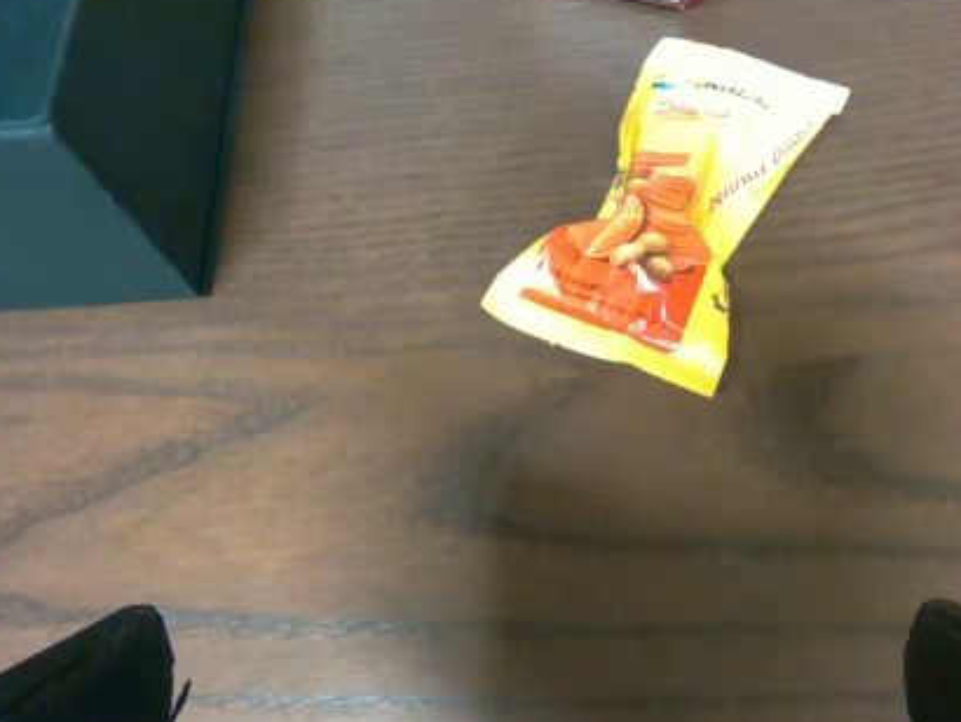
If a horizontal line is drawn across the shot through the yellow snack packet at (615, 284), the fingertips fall below it.
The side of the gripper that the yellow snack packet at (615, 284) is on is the right.
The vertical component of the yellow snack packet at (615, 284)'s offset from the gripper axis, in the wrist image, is 0.013m up.
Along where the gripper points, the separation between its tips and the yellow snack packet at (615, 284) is 0.118m.
